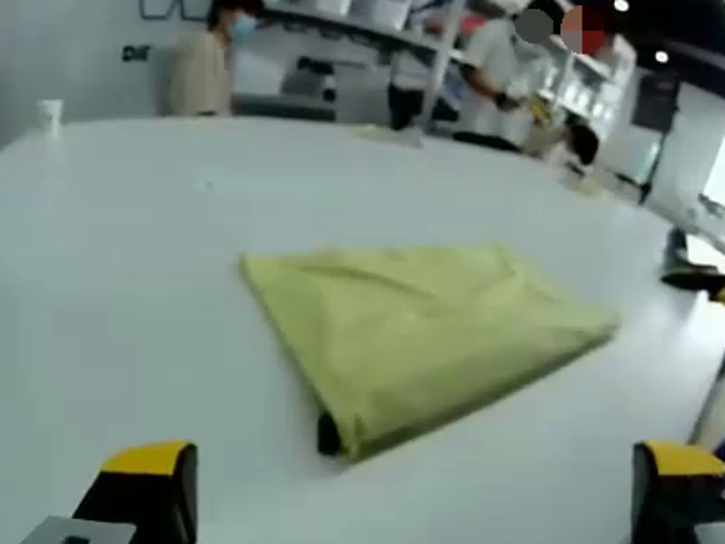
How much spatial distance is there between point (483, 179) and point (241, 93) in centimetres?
170.7

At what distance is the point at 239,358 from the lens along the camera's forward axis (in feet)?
0.83

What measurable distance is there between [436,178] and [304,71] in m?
2.31

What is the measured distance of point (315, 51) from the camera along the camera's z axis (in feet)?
8.45

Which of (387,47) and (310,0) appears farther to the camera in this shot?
(387,47)

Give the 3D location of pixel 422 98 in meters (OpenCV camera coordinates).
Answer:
(0.461, -1.433, 2.920)

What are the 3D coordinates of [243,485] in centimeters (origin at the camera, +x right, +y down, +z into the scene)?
(-6.6, 11.1, 17.4)

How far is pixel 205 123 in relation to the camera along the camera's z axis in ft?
3.00

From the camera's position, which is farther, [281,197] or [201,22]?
[201,22]

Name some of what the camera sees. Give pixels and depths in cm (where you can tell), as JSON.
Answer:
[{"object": "yellow-green garment", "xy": [425, 324], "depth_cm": 32.2}, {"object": "small white cup", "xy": [49, 114]}, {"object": "white table", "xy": [56, 262]}]

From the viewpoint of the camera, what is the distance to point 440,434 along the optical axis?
228 mm

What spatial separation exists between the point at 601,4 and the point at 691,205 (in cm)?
286.7

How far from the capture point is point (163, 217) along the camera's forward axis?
0.41 m

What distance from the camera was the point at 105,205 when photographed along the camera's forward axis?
16.24 inches

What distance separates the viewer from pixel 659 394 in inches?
11.39

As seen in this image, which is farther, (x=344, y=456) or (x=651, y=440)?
(x=651, y=440)

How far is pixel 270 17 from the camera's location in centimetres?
225.1

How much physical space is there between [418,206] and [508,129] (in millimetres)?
1361
